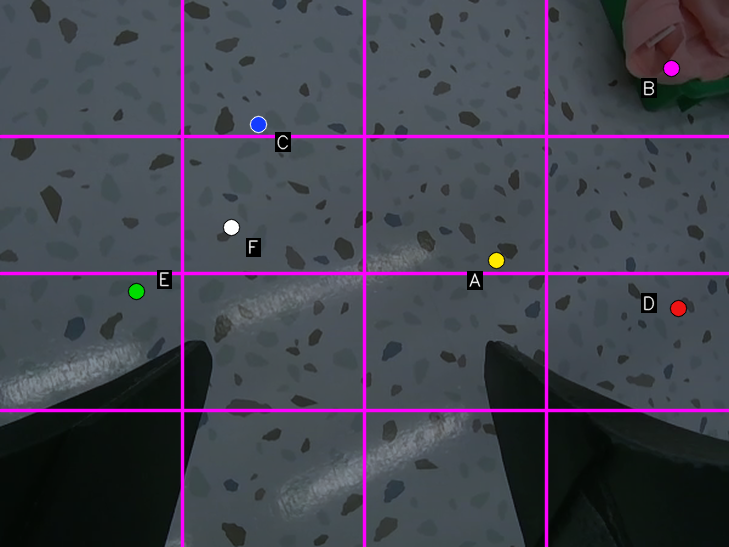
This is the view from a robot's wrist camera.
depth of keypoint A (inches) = 16
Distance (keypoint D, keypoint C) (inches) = 17
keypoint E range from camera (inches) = 13
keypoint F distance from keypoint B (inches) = 16
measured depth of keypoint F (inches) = 14
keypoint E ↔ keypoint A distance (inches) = 11
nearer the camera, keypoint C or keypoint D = keypoint C
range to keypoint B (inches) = 16
